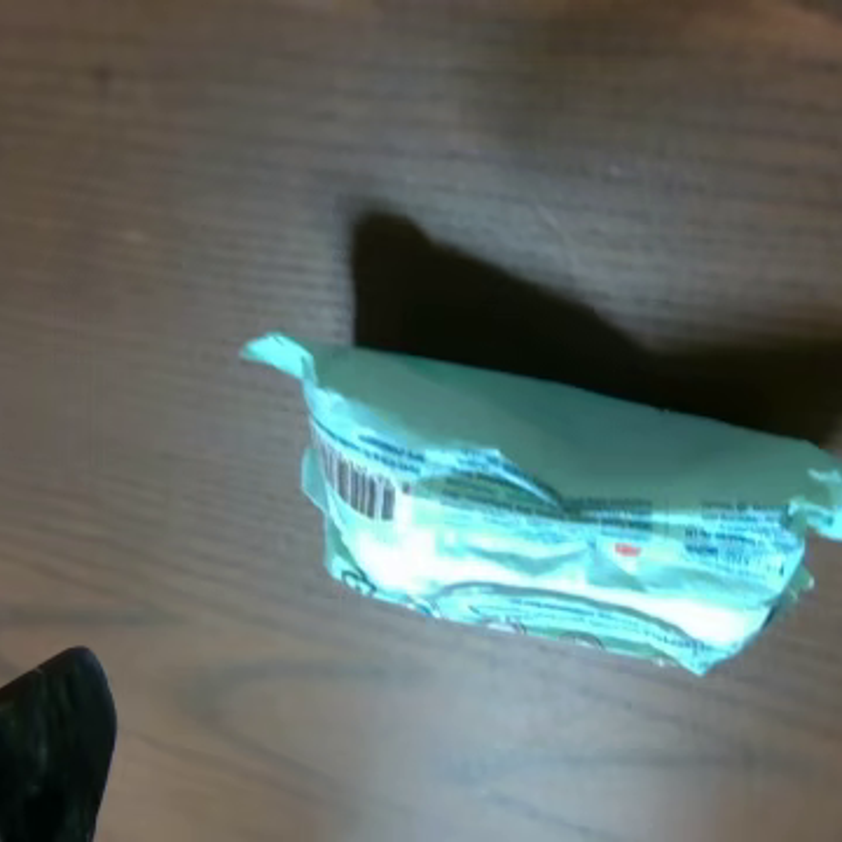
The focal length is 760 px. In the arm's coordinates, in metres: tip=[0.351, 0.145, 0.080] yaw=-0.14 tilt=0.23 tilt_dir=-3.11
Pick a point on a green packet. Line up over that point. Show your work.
Green packet: pixel (562, 513)
Going straight down, the gripper lands at: (544, 468)
Error right in the image ≈ 0.004 m
Error up in the image ≈ -0.008 m
Image right, in the arm's axes = (cos(yaw), sin(yaw)) = (cos(-0.14), sin(-0.14)) = (0.990, -0.140)
Image up, in the arm's axes = (-sin(yaw), cos(yaw)) = (0.140, 0.990)
Move = error right × image right + error up × image up = 0.004 × (0.990, -0.140) + (-0.008) × (0.140, 0.990) = (0.003, -0.008) m
New position = tip + move = (0.351, 0.145) + (0.003, -0.008) = (0.354, 0.137) m
Length of the move = √(0.003² + (-0.008)²) = 0.009 m
Lined up to begin with (within 0.02 m)? 0.009 < 0.02, so yes
